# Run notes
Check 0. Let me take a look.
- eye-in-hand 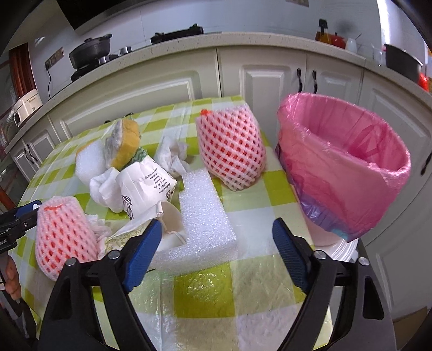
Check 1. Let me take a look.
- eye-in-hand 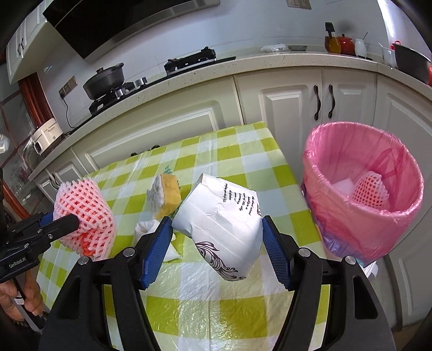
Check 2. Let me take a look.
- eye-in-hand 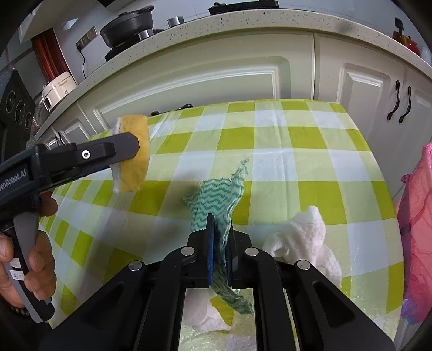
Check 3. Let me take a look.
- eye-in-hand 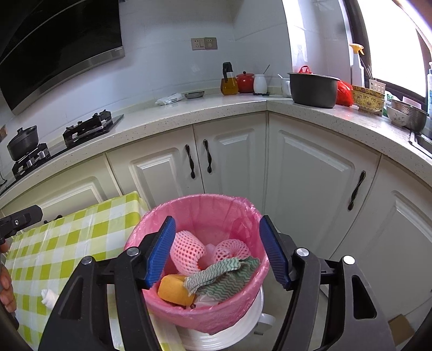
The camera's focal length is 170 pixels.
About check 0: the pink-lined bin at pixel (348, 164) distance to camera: 12.7 centimetres.
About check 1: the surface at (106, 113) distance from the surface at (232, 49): 79.1 centimetres.
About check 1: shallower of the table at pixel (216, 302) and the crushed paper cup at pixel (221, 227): The crushed paper cup.
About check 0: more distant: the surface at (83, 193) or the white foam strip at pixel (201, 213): The surface at (83, 193).
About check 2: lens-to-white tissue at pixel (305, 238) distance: 10.4 centimetres.
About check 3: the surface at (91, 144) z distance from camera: 37.3 centimetres.
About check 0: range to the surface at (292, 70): 42.1 centimetres.
